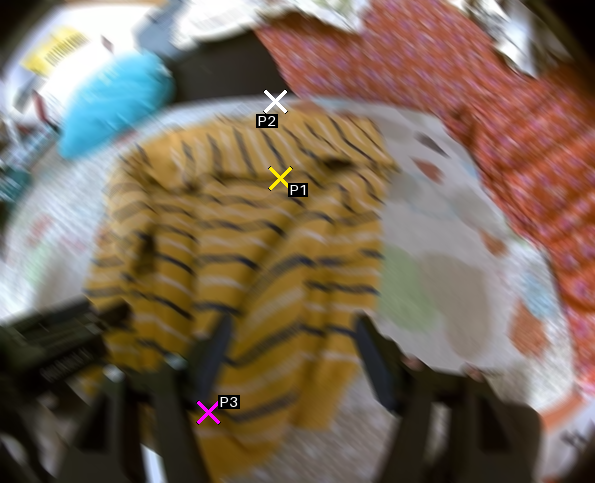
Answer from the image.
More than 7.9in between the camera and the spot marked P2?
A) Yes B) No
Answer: A
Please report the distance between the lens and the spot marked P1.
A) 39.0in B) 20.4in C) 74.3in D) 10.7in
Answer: D
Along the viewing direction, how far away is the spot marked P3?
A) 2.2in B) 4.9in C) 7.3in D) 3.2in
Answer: B
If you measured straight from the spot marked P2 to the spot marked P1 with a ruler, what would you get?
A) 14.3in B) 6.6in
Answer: A
